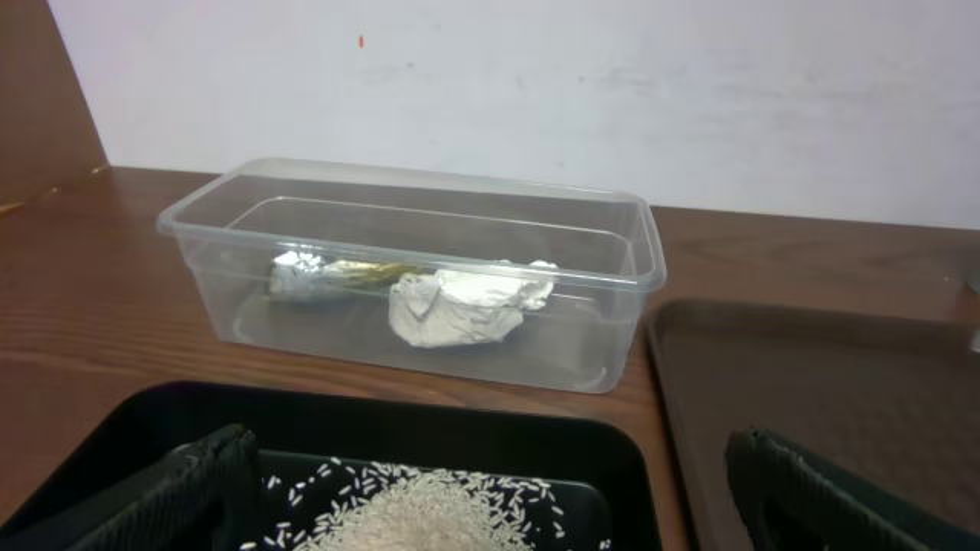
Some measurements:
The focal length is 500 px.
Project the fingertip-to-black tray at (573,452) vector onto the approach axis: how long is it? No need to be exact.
128 millimetres.

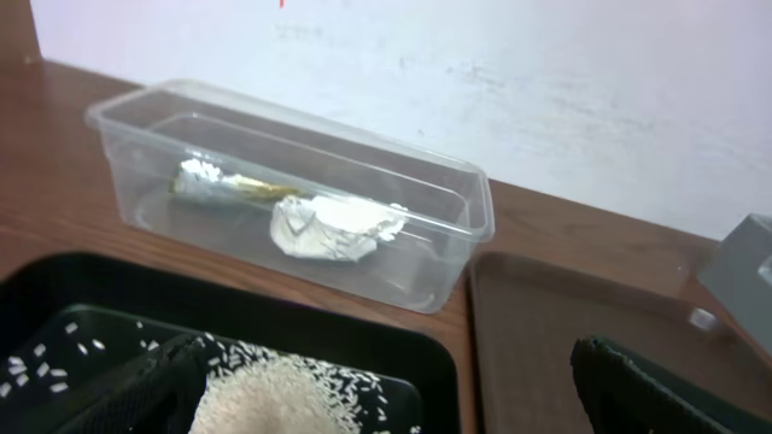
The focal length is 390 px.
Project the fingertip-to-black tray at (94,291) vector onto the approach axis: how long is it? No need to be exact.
138 millimetres.

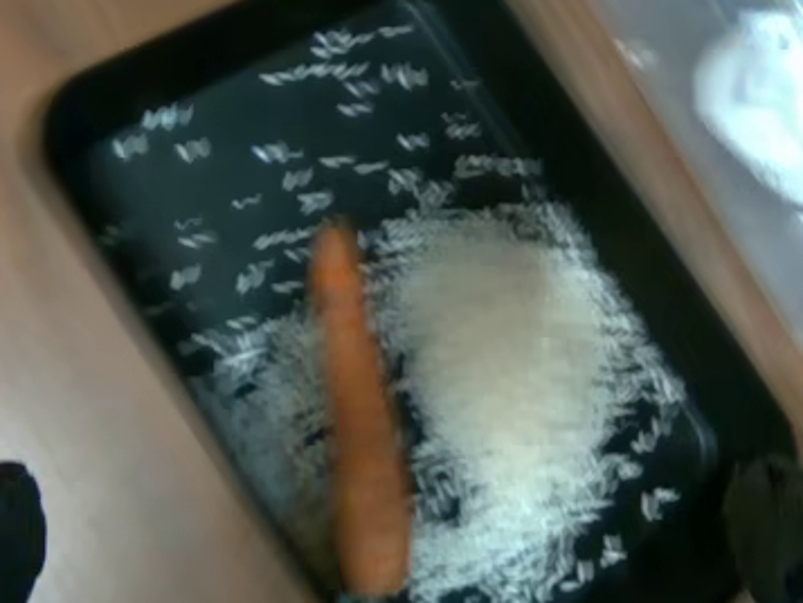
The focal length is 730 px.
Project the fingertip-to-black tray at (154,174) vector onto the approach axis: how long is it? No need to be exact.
181 millimetres.

